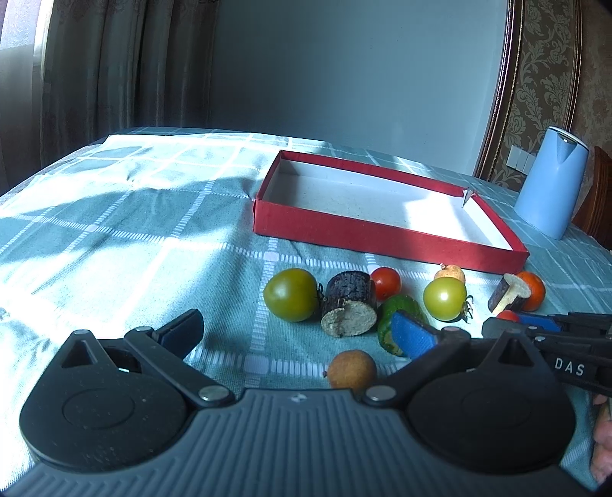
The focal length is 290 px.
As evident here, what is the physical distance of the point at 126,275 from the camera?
7.28 inches

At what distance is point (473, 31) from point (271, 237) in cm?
121.7

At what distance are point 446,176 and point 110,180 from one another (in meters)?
0.685

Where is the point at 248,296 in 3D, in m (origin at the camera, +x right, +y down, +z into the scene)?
(-0.034, 0.038, 0.195)

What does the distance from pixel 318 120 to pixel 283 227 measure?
3.314ft

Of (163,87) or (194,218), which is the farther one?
(163,87)

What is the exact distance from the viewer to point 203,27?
0.963m

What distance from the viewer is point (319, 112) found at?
1109 mm

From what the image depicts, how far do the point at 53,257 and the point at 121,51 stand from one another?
0.773 m

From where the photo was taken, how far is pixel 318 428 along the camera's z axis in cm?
4.9

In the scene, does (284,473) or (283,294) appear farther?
(283,294)

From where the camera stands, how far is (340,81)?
1.022 m

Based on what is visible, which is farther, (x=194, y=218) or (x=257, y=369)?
(x=194, y=218)

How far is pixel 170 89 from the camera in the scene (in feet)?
3.197

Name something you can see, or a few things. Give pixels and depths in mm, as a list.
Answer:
- small brown fruit [352, 370]: 129 mm
- green tomato [291, 294]: 167 mm

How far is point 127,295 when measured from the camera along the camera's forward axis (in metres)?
0.170

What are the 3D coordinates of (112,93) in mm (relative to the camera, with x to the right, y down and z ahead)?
(-555, -446, 634)

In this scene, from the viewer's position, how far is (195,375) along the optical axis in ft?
0.225
